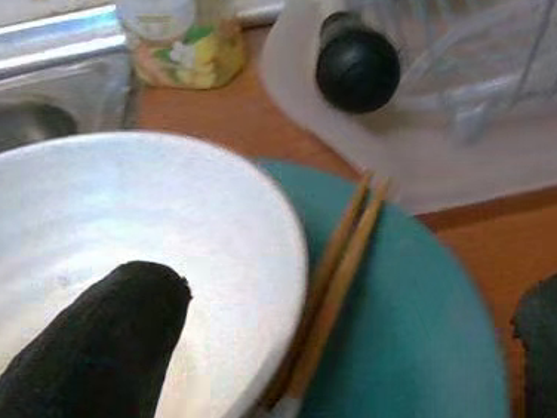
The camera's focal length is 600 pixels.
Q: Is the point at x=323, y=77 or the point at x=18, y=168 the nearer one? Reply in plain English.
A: The point at x=18, y=168 is in front.
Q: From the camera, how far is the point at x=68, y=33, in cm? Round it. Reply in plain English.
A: About 50 cm.
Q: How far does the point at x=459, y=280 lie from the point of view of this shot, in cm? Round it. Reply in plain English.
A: The depth is 20 cm.
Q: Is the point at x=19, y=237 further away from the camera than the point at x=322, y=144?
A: no
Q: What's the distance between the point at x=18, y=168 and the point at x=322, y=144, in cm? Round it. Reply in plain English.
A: Straight line: 16 cm.
